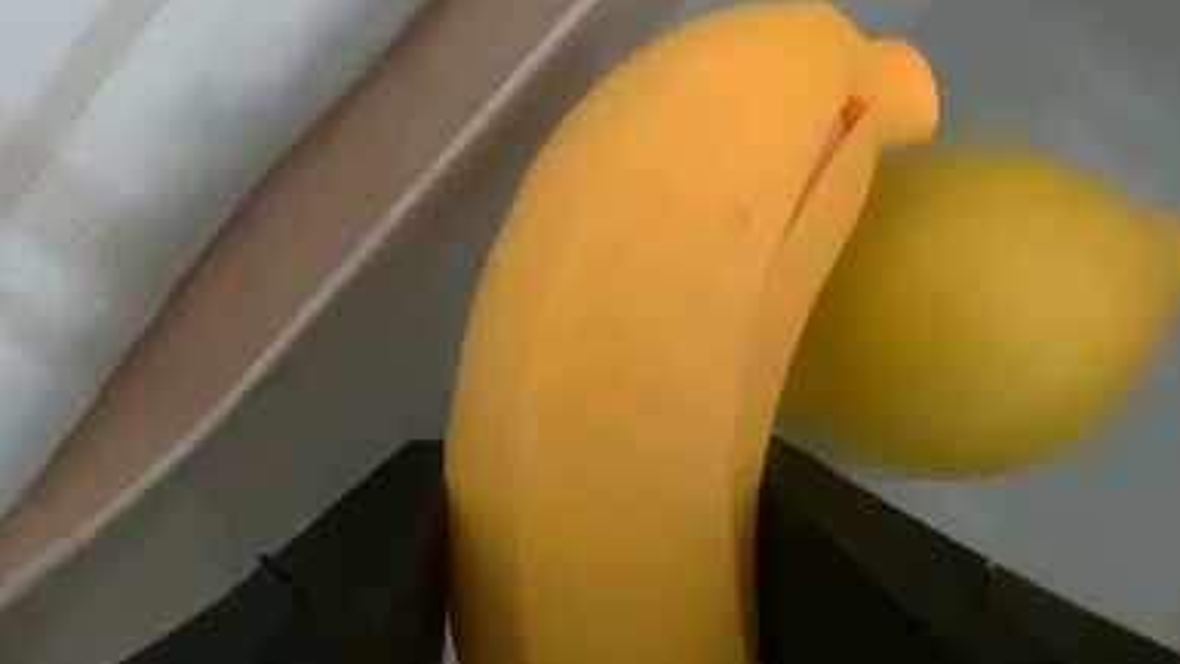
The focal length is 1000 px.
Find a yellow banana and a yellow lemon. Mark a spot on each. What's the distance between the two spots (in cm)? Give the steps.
Yellow banana: at (643, 395), depth ≈ 7.9 cm
Yellow lemon: at (981, 305), depth ≈ 10.4 cm
Offset across the image ≈ 4.0 cm
Depth offset = 10.4 - 7.9 = 2.5 cm
Distance = √(offset across the image² + depth offset²) = √(4.0² + 2.5²) = 4.7 cm
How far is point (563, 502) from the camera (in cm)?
7.9
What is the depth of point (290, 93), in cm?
13.0
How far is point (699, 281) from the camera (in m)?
0.080
